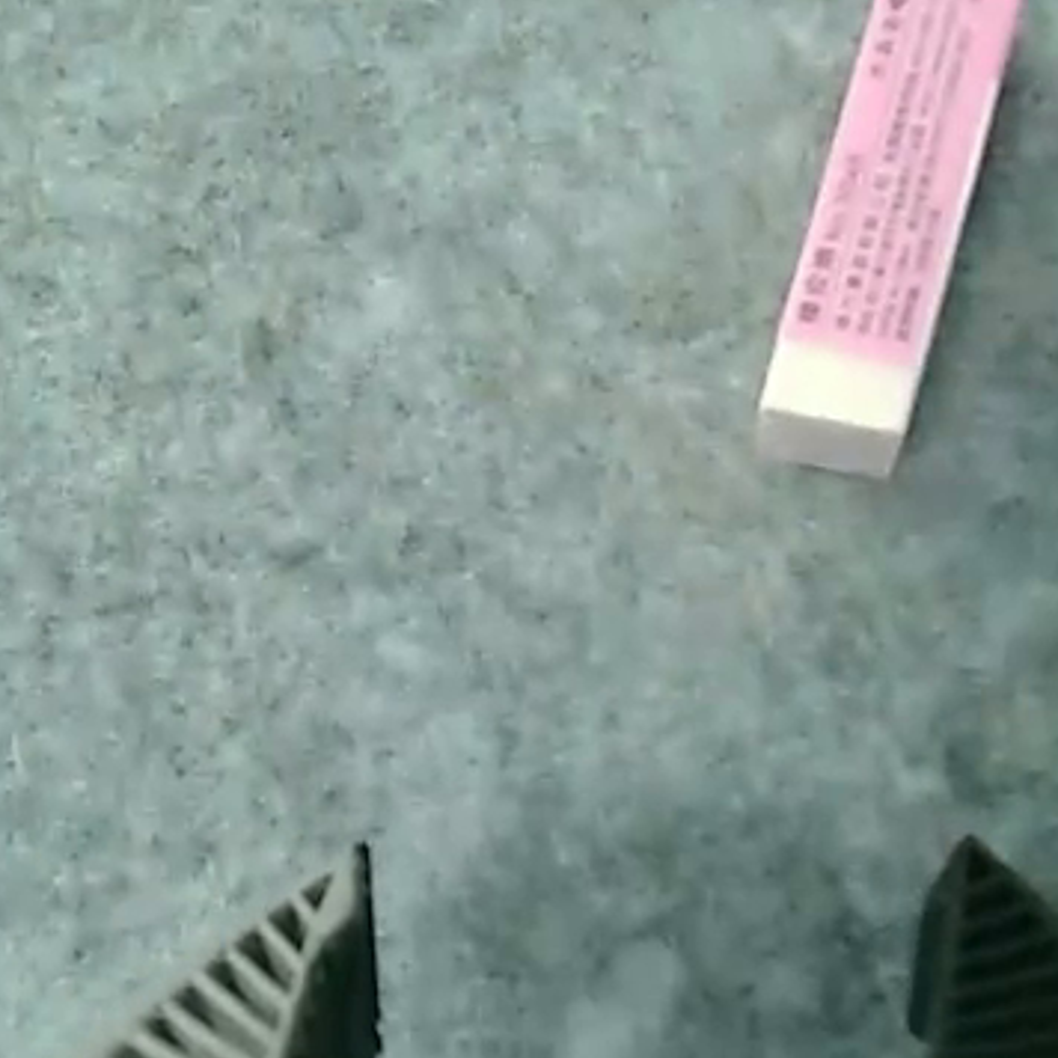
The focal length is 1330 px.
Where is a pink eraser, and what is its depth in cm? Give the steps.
Pixel: (901, 200)
Endpoints: (818, 186), (963, 227)
Size in the image = sqrt((963 - 818)^2 + (227 - 186)^2) = 151 px
Physical size: about 1.5 cm
Depth = focal length * physical size / size in the image = 1330 * 1.5 / 151 = 13.2 cm
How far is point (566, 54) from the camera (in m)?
0.16
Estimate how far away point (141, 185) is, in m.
0.17
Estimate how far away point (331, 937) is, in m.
0.11
